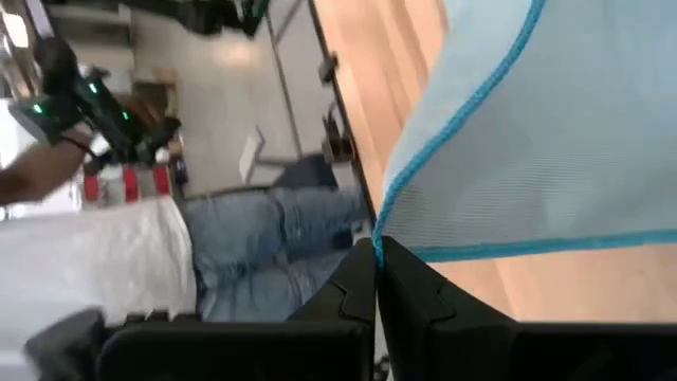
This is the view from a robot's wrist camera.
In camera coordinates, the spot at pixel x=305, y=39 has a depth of 92 inches.
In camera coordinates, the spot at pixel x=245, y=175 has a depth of 55 inches.
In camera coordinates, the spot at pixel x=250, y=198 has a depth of 35 inches.
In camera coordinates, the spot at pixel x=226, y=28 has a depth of 33 inches.
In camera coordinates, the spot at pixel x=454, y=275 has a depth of 17 inches.
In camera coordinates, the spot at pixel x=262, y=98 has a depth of 118 inches.
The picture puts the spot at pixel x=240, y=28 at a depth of 33 inches.
